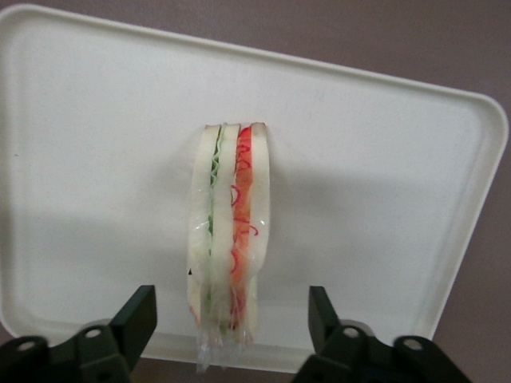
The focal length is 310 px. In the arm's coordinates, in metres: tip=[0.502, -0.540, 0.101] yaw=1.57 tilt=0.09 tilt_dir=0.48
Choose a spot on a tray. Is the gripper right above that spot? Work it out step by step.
Tray: at (383, 200)
Going straight down, the gripper lands at: (235, 277)
Offset right in the picture ~ 0.121 m
Offset up in the picture ~ 0.023 m
Picture right, in the arm's axes = (cos(yaw), sin(yaw)) = (cos(1.57), sin(1.57)) = (0.001, 1.000)
Picture up, in the arm's axes = (-sin(yaw), cos(yaw)) = (-1.000, 0.001)
Move = offset right * picture right + offset up * picture up = 0.121 * (0.001, 1.000) + 0.023 * (-1.000, 0.001) = (-0.023, 0.121) m
New position = tip + move = (0.502, -0.540) + (-0.023, 0.121) = (0.479, -0.419) m
Length of the move = sqrt((-0.023)**2 + 0.121**2) = 0.123 m
Lined up (within 0.02 m)? 0.123 >= 0.02, so no
